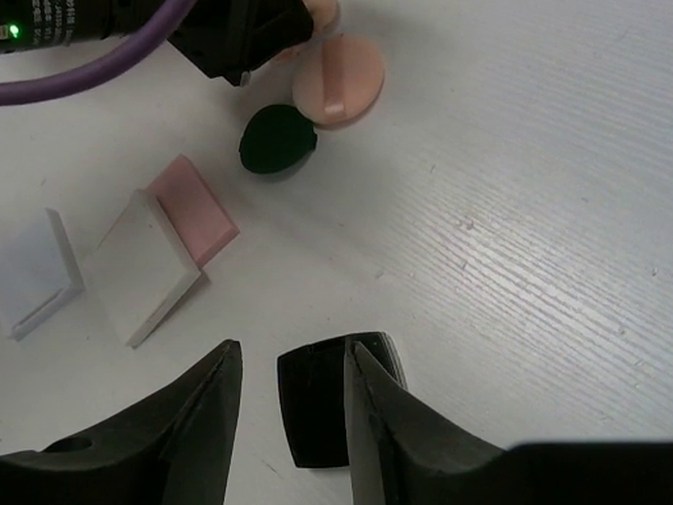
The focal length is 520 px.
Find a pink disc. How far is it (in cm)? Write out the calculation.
Location: (340, 79)
Opposite edges: (304, 115), (374, 44)
Size in the image = sqrt((374 - 304)^2 + (115 - 44)^2) = 100 px
Actual size ≈ 6.1 cm
Depth = focal length * actual size / size in the image = 520 * 6.1 / 100 = 31.7 cm
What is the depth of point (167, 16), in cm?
15.4
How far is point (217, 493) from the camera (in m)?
0.112
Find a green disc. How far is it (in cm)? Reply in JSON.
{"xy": [277, 141], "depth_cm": 33.0}
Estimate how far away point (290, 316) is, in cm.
31.3
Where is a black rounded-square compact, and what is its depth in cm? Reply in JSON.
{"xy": [314, 407], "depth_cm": 27.6}
